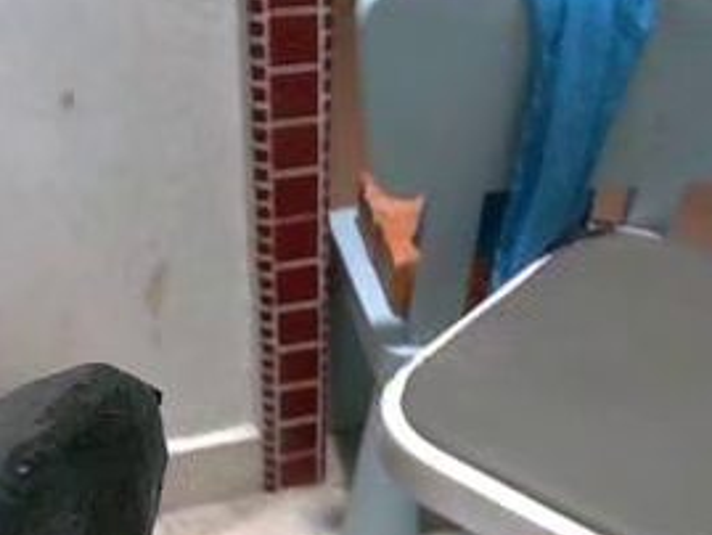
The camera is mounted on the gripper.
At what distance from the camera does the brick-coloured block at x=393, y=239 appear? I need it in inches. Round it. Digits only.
40

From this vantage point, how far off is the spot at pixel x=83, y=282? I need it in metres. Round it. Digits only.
1.03

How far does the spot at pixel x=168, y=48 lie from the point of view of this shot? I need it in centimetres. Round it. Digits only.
95

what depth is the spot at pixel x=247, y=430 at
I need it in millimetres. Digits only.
1172

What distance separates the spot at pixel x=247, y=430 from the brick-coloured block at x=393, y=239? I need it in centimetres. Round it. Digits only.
30

